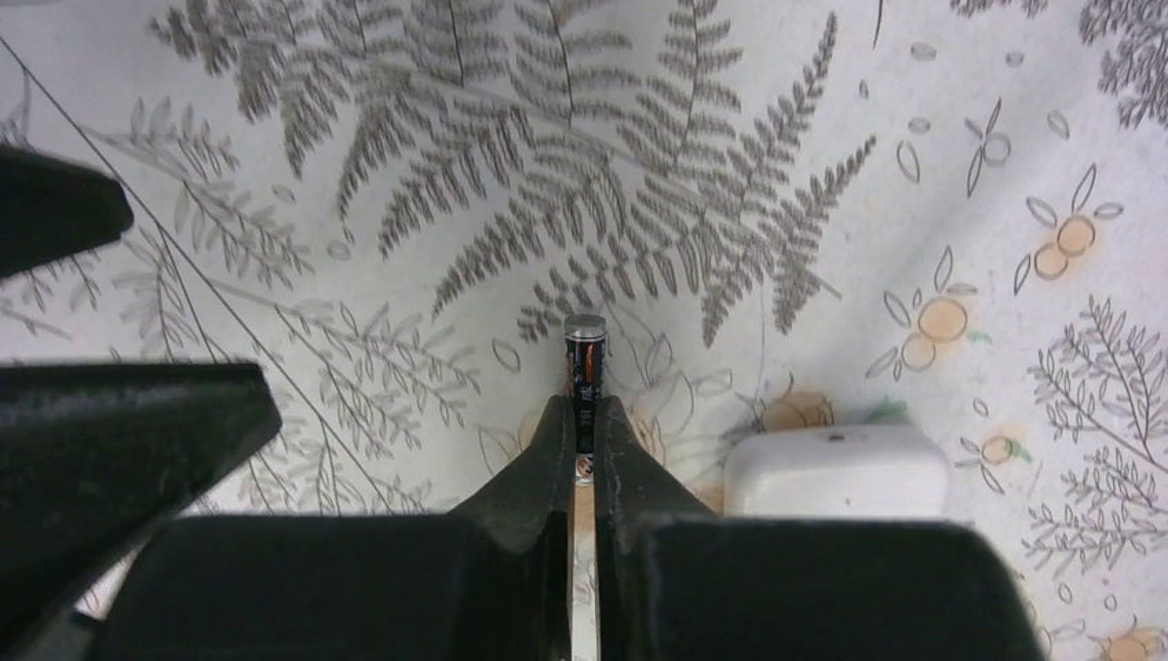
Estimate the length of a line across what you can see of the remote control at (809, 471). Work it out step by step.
Actual size ≈ 5.5 cm
Opposite edges: (725, 471), (949, 471)
Size in the image = 949 − 725 = 224 px
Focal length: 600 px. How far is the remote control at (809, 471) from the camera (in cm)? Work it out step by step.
Distance from the camera = focal length × actual size / size in the image = 600 × 5.5 / 224 = 14.7 cm
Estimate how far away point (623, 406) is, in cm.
14.1
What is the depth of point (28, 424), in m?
0.060
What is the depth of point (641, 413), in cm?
15.4
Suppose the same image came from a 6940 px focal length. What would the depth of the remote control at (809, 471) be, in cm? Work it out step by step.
Distance from the camera = focal length × actual size / size in the image = 6940 × 5.5 / 224 = 170.4 cm
